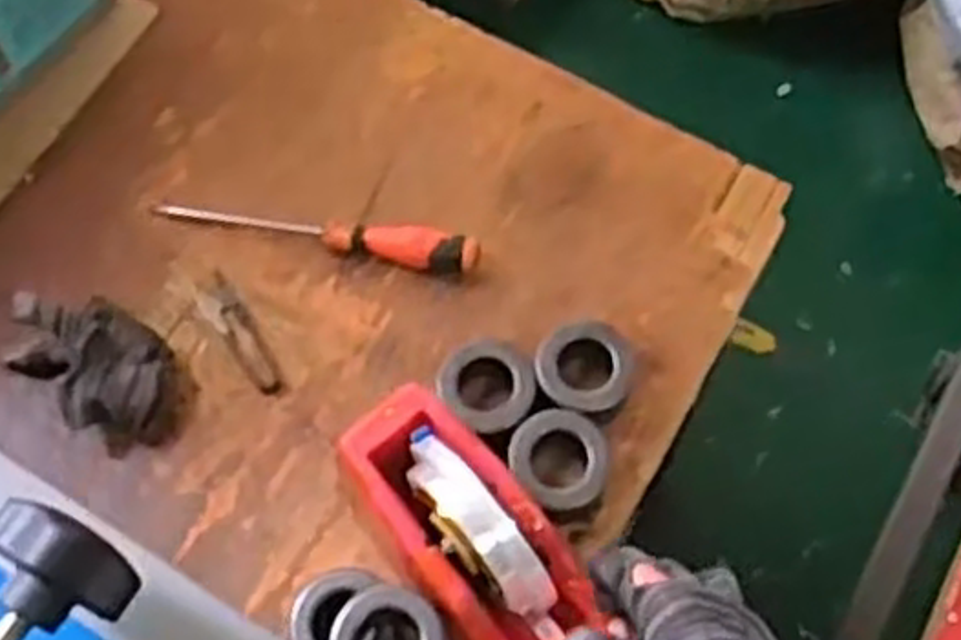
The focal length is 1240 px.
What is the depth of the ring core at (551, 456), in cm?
76.1
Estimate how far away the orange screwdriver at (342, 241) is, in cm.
83.6
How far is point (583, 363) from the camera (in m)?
0.776
